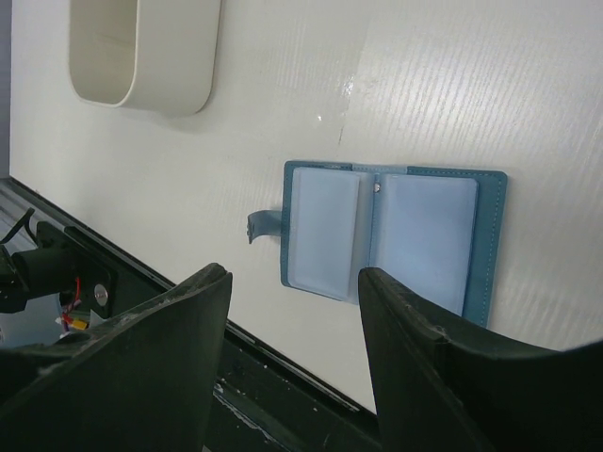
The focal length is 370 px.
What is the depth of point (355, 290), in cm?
26.8
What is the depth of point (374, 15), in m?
0.244
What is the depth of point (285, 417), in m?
0.329
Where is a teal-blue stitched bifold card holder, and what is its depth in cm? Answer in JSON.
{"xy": [424, 225], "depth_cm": 23.0}
